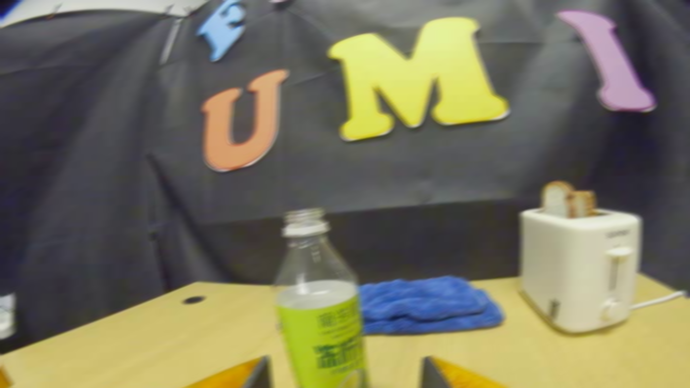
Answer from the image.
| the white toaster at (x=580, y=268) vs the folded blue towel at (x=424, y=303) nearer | the white toaster |
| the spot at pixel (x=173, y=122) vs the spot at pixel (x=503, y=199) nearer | the spot at pixel (x=503, y=199) |
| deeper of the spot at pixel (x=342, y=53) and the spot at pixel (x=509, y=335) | the spot at pixel (x=342, y=53) |
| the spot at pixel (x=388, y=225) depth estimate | 0.604 m |
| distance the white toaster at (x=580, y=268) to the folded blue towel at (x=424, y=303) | 0.235 m |
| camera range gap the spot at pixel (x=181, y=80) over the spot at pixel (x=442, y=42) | 0.398 m |
